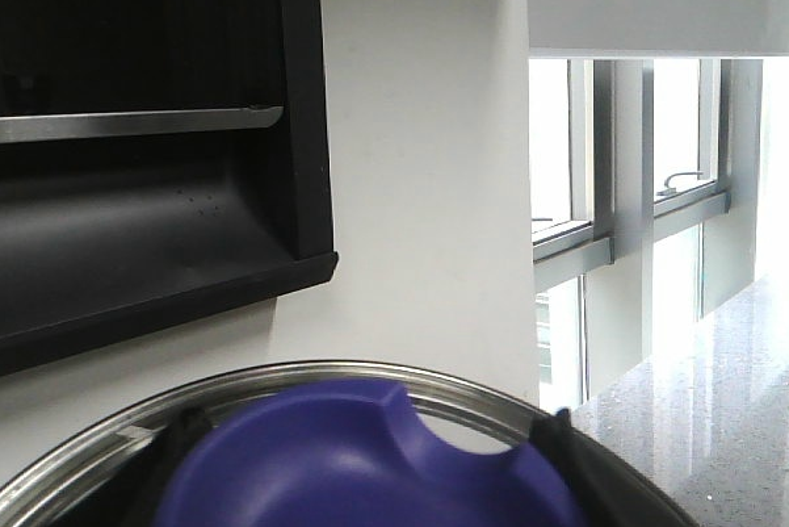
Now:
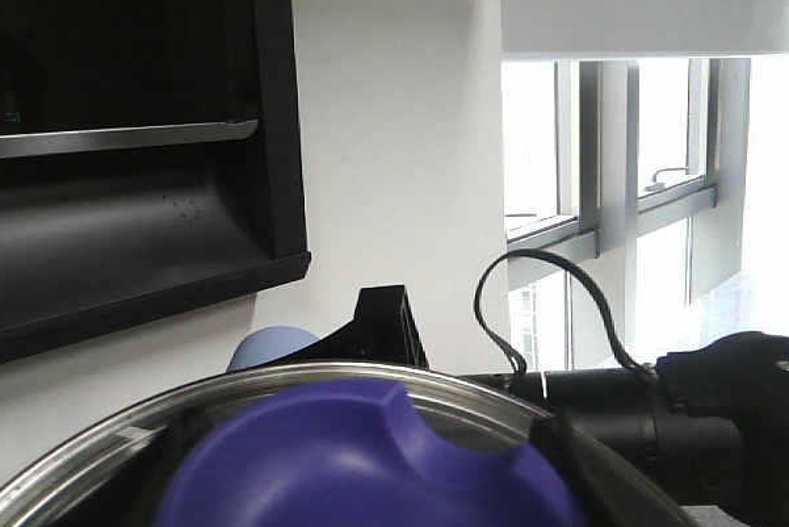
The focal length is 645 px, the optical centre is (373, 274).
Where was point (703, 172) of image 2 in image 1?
[714, 177]
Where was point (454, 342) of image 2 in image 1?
[481, 351]
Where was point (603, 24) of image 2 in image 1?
[621, 22]
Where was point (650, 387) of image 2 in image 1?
moved
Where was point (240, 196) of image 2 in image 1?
[262, 191]
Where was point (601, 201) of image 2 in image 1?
[616, 206]
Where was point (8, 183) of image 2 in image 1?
[7, 173]
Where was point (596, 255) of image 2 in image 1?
[611, 262]
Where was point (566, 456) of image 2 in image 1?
on the gripper
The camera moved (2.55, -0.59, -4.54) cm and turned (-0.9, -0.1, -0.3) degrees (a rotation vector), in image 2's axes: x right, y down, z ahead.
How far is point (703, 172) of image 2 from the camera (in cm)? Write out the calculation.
Match in image 1: (714, 177)
Lens distortion: small
With the camera's turn undone = (714, 177) rotated by (0.9, 0.1, 0.3) degrees = (717, 168)
Parallax in x = 717 - 703 = 14 px
Pixels from centre = 717 - 373 = 344 px
Depth = (focal length × move right - pixels from centre × move ahead) / parallax = (645 × 2.55 - 344 × (-4.54)) / 14 = (1644.75 - (-1561.76)) / 14 = 3206.51 / 14 = 229.0 cm
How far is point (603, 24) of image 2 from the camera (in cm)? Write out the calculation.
Match in image 1: (621, 22)
Lens distortion: small
With the camera's turn undone = (621, 22) rotated by (0.9, 0.1, 0.3) degrees = (625, 11)
Parallax in x = 625 - 603 = 22 px
Pixels from centre = 625 - 373 = 252 px
Depth = (focal length × move right - pixels from centre × move ahead) / parallax = (645 × 2.55 - 252 × (-4.54)) / 22 = (1644.75 - (-1144.08)) / 22 = 2788.83 / 22 = 126.8 cm
